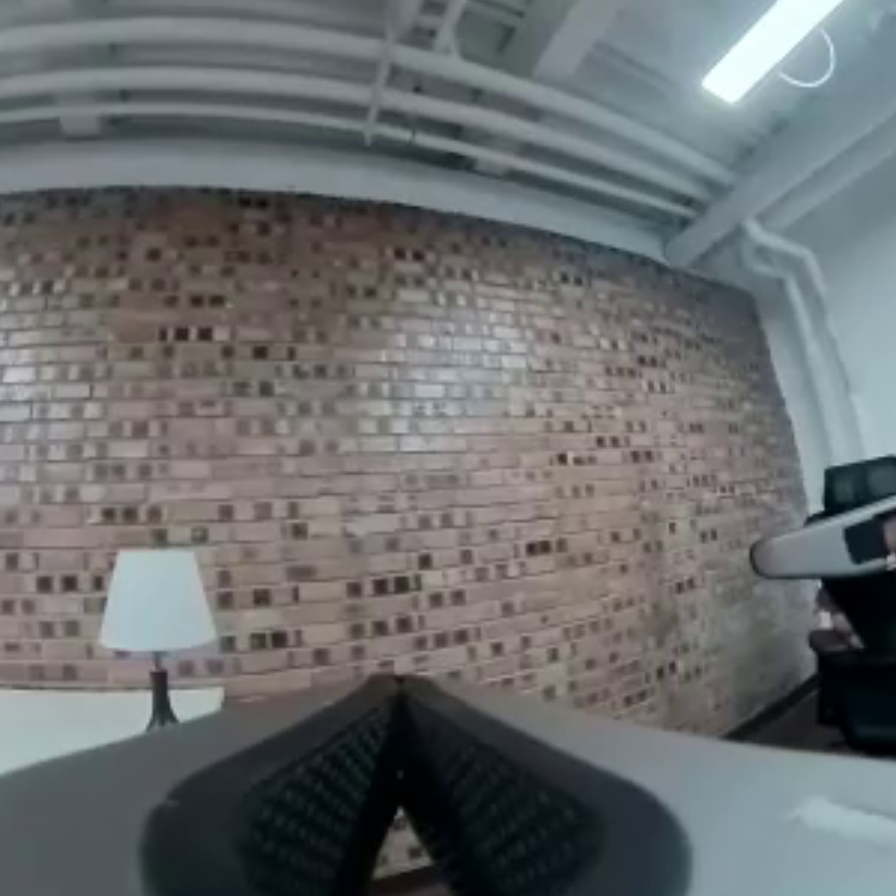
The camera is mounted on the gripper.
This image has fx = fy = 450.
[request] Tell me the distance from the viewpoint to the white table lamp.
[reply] about 70.8 cm
